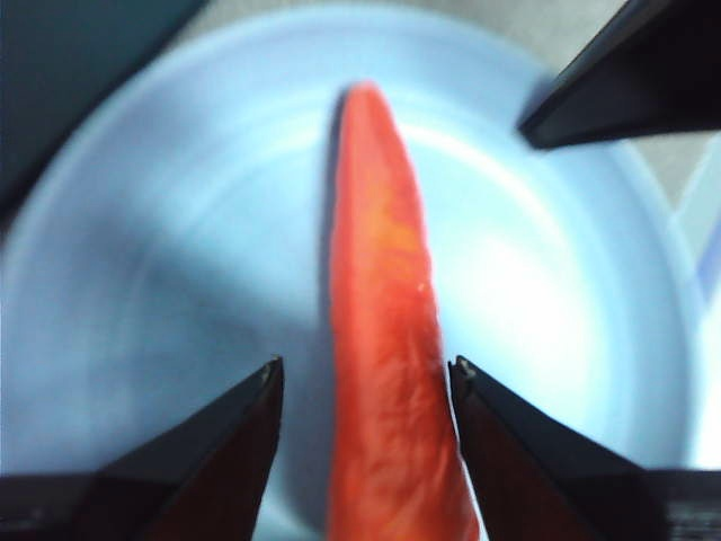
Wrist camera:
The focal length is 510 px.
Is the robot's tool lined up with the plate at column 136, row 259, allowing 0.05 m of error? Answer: No
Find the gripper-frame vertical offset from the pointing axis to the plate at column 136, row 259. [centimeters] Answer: You'd move 2.3 cm up.
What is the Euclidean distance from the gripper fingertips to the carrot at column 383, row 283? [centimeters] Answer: 3.2 cm in a straight line.
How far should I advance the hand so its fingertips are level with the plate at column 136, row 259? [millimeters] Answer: 25 mm in the pointing direction.
